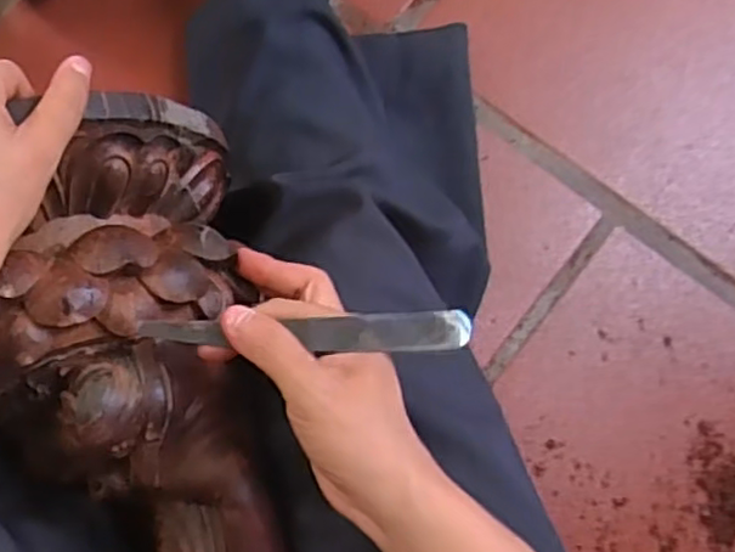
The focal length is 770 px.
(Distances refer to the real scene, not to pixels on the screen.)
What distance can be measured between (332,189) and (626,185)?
289 millimetres

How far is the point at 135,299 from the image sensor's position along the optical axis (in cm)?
35.6

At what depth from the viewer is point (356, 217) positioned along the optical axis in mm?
482

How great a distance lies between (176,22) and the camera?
2.085 ft

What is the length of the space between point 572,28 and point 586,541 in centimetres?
40.4

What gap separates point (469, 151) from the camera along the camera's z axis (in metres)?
0.65

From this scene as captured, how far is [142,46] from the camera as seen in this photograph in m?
0.63

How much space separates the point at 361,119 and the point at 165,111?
0.18 m

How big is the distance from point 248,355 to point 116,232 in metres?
0.09

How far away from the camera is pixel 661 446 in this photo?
639 mm

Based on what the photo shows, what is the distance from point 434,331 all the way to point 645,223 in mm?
357

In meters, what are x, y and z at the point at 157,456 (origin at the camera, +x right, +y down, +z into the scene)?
(-0.112, 0.095, 0.390)

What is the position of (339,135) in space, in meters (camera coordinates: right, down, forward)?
(-0.024, -0.094, 0.535)

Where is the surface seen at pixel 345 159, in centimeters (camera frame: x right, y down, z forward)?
(-1.9, -7.7, 52.8)

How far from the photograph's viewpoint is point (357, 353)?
1.196ft

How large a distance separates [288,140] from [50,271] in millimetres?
232

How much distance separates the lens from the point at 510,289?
25.18 inches

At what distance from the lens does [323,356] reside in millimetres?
361
